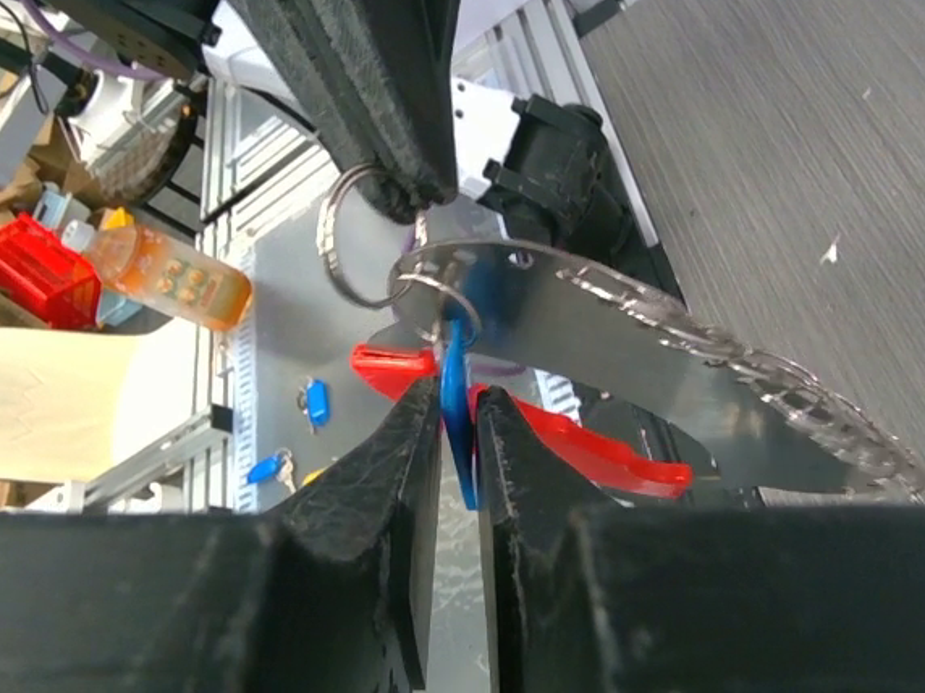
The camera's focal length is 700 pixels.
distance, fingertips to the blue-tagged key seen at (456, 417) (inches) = 0.6
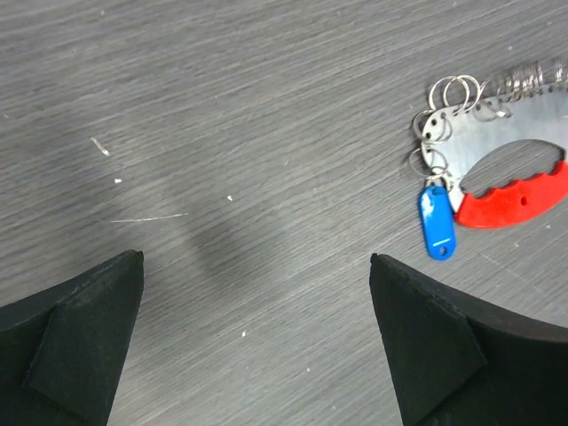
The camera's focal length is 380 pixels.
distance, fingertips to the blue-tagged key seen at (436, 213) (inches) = 5.8
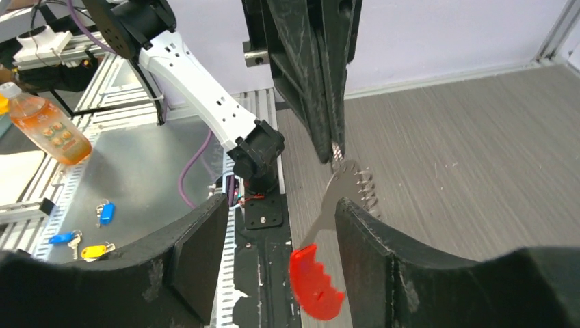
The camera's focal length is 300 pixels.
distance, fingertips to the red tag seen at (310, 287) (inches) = 3.0
